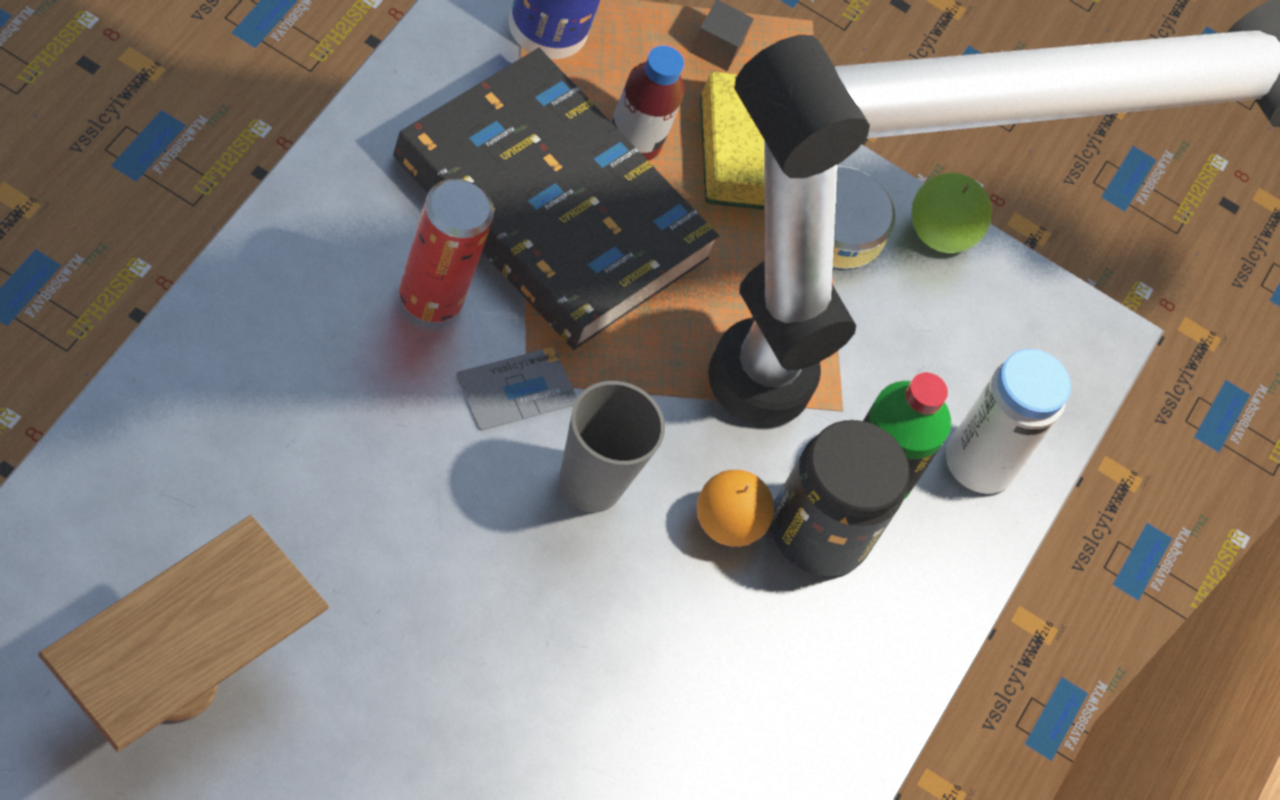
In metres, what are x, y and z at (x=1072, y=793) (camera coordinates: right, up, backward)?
(0.417, -0.379, -2.815)

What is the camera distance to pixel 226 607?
2056mm

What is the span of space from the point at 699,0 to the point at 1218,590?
3.353 feet

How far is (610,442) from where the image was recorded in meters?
2.272

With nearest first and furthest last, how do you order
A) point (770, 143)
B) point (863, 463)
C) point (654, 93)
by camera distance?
point (770, 143), point (863, 463), point (654, 93)

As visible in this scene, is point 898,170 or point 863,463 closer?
point 863,463

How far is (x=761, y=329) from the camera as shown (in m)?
2.264

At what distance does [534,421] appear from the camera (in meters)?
2.299

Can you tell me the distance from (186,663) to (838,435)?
529 mm

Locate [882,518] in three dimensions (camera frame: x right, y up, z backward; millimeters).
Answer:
(184, -90, -2218)

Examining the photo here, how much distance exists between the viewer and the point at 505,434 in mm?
2287

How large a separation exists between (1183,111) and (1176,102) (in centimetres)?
135.4

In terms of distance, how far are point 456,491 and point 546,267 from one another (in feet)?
0.670

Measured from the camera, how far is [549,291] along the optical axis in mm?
2320

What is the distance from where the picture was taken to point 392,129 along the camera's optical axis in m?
2.407

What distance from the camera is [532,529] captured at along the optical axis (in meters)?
2.250

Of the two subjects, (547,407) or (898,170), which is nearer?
(547,407)
